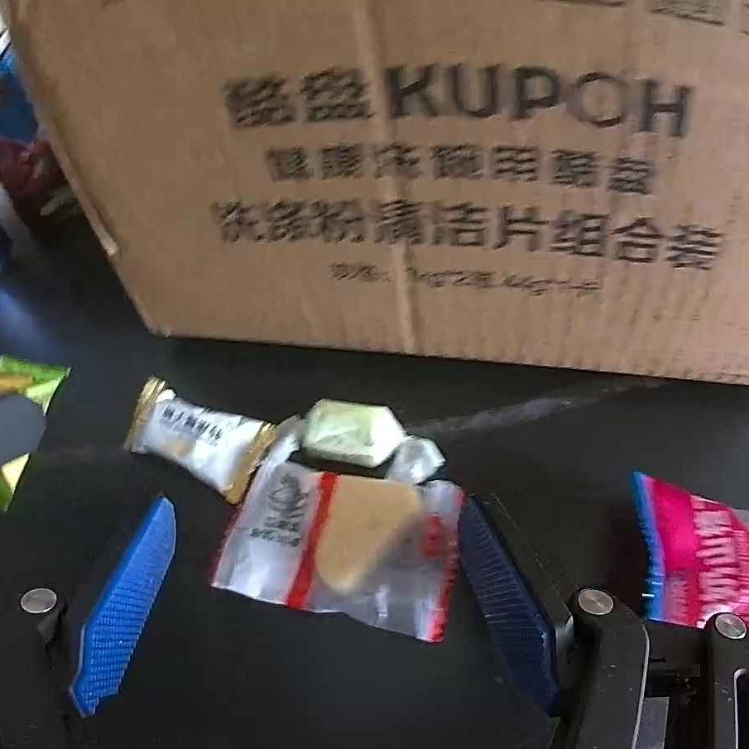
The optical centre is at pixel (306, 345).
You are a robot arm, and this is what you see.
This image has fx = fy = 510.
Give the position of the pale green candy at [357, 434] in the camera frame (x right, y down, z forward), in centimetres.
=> (1.2, 2.1, 14.4)
